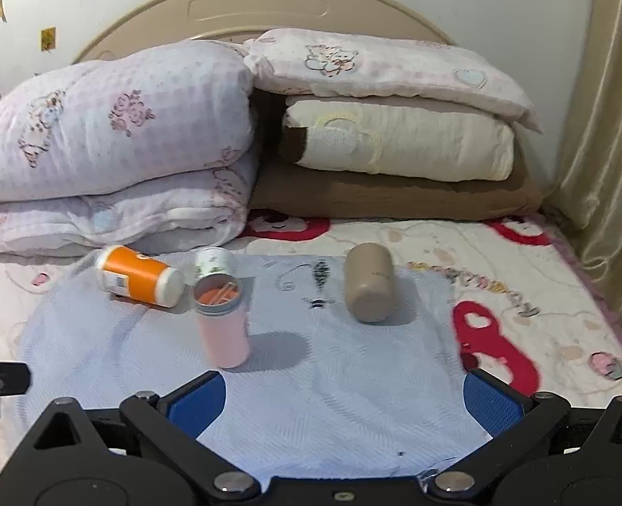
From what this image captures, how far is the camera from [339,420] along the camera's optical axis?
1.299 feet

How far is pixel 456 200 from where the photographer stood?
2.488 ft

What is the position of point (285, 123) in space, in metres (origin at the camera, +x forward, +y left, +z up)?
(0.682, 0.052, 0.247)

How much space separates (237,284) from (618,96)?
1.20 m

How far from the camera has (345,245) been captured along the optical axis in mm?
722

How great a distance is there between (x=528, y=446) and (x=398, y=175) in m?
0.74

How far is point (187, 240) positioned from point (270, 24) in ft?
2.24

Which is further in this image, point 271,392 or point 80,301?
point 80,301

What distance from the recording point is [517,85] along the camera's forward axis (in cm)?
66.4

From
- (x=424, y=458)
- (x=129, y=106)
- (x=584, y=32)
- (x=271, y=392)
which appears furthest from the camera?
(x=584, y=32)

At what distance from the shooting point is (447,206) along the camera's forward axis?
0.76 m

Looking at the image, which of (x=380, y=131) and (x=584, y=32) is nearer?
(x=380, y=131)

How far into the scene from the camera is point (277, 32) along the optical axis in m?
0.81

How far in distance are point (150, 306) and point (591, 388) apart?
27.70 inches

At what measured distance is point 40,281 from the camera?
0.61 meters

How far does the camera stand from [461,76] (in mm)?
655

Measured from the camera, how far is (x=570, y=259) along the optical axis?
0.69 metres

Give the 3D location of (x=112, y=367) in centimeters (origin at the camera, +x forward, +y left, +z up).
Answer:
(44.2, 27.5, -14.8)

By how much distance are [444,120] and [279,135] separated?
36.3 centimetres

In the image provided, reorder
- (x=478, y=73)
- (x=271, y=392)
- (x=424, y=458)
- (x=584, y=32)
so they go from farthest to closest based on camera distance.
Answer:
(x=584, y=32)
(x=478, y=73)
(x=271, y=392)
(x=424, y=458)

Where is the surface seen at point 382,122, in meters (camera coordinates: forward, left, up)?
(0.678, -0.132, 0.253)

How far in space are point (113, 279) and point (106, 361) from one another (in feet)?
0.42

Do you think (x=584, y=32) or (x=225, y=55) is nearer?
(x=225, y=55)
